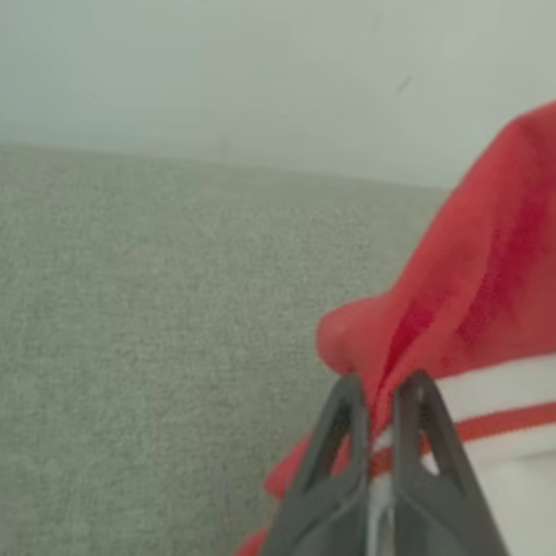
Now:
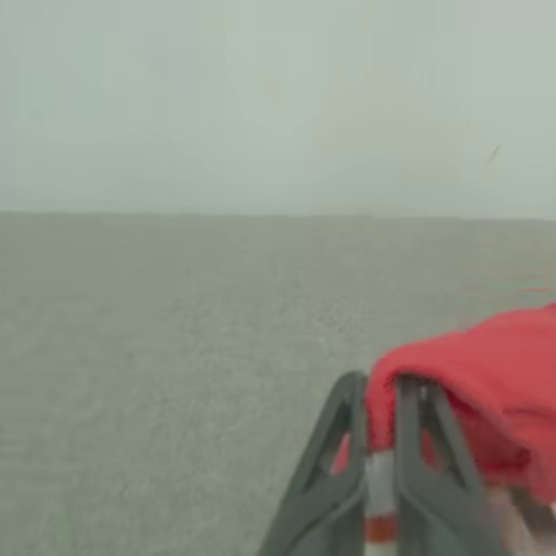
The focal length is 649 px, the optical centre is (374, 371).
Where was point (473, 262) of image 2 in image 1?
[363, 278]
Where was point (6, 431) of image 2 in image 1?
out of view
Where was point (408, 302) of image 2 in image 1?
[246, 365]
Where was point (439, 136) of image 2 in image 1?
[335, 48]
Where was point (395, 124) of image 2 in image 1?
[273, 22]
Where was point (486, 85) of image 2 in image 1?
out of view
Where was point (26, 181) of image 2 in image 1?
out of view
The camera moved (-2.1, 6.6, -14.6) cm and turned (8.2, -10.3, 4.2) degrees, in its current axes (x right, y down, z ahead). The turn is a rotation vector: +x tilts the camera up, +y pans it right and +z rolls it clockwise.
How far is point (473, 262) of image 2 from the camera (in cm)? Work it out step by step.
Match in image 1: (363, 278)
Lens distortion: small
With the camera's turn undone = (363, 278) rotated by (-8.2, 10.3, -4.2) degrees = (477, 368)
Disparity in y = 368 - 262 = 106 px
Pixels from centre = 368 - 371 = -3 px
Depth = (focal length · move down - pixels from centre · move ahead) / disparity = (649 · 6.6 - (-3) · (-14.6)) / 106 = (4283.4 - 43.8) / 106 = 4239.6 / 106 = 40.0 cm
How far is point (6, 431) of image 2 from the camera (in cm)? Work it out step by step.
Match in image 1: out of view, so can't triangulate
Depth ≈ 24.8 cm
